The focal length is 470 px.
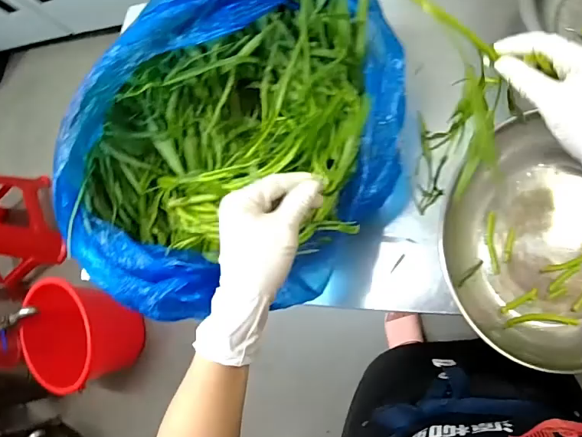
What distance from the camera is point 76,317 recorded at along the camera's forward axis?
126.4cm

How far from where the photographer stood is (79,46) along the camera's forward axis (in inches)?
74.67

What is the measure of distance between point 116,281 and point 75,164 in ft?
0.467

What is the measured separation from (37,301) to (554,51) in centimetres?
146.9

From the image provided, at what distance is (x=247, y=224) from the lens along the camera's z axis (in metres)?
0.361

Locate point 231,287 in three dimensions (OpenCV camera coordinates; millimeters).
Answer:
(-46, 52, 358)

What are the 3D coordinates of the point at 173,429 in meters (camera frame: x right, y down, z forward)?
(-0.104, 0.173, 0.358)

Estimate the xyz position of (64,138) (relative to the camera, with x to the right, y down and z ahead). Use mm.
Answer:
(-254, -86, 474)

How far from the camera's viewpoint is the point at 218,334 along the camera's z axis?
35.3 centimetres

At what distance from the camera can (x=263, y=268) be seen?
35.3 centimetres

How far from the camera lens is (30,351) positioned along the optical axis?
4.360ft

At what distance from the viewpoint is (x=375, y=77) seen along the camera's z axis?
497mm

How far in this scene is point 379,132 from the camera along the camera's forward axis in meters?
0.495

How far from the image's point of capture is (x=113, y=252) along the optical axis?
1.671 feet
